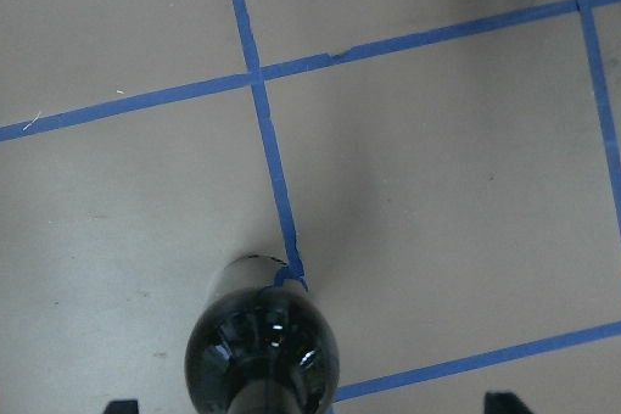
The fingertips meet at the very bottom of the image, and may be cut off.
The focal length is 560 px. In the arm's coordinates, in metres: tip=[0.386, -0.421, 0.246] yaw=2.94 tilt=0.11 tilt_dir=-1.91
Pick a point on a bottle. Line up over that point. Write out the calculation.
Bottle: at (261, 359)
Where the gripper would land: (291, 336)
Offset right in the picture ≈ -0.013 m
Offset up in the picture ≈ -0.007 m
Picture right, in the arm's axes = (cos(yaw), sin(yaw)) = (cos(2.94), sin(2.94)) = (-0.980, 0.200)
Picture up, in the arm's axes = (-sin(yaw), cos(yaw)) = (-0.200, -0.980)
Move = offset right × picture right + offset up × picture up = -0.013 × (-0.980, 0.200) + (-0.007) × (-0.200, -0.980) = (0.014, 0.004) m
Goal = tip + move = (0.386, -0.421) + (0.014, 0.004) = (0.400, -0.417) m
Distance to move = √(0.014² + 0.004²) = 0.015 m
Lined up already (within 0.02 m)? 0.015 < 0.02, so yes
